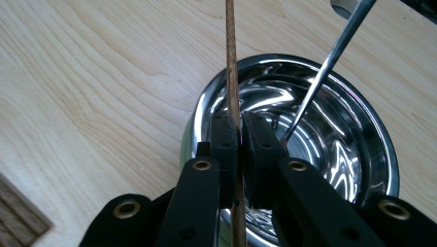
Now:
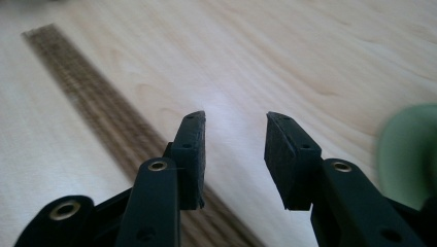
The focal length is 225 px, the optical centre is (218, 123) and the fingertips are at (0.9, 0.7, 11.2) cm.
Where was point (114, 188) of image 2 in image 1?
out of view
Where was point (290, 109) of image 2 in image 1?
[110, 92]
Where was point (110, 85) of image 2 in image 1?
out of view
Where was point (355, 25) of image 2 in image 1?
[206, 1]
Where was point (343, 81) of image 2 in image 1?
[176, 60]
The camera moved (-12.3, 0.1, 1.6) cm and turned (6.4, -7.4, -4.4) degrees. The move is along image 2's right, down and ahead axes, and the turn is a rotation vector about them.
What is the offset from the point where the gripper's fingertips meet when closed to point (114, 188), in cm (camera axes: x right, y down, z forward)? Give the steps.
Same point in image 1: out of view, so can't triangulate
Depth by eye: about 14.0 cm
Right of the camera = (x - centre x) * depth / focal length = (114 - 218) * 14.0 / 225 = -6.5 cm
Down from the camera = (y - centre y) * depth / focal length = (188 - 123) * 14.0 / 225 = 4.0 cm
Offset = (right, down, depth) - fingertips = (-6.5, 4.0, 14.0) - (0.9, 0.7, 11.2) = (-7.4, 3.3, 2.8) cm
Would the fingertips close on that exact spot? no
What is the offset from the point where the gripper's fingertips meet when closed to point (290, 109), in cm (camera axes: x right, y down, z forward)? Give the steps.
Same point in image 1: (110, 92)
Lens distortion: small
Without the rotation = (110, 92) rotated by (-6.4, 7.4, 4.4) degrees = (146, 112)
Disparity in x = 146 - 290 = -144 px
Pixels from centre = 146 - 218 = -72 px
Depth = (focal length * move right - pixels from centre * move ahead) / disparity = (225 * (-12.3) - (-72) * 1.6) / (-144) = (-2767.5 - (-115.2)) / (-144) = -2652.3 / (-144) = 18.4 cm
Right of the camera = (x - centre x) * depth / focal length = (290 - 218) * 18.4 / 225 = 5.9 cm
Down from the camera = (y - centre y) * depth / focal length = (109 - 123) * 18.4 / 225 = -1.1 cm
Offset = (right, down, depth) - fingertips = (5.9, -1.1, 18.4) - (0.9, 0.7, 11.2) = (5.0, -1.8, 7.2) cm
Would the fingertips close on that exact spot? no
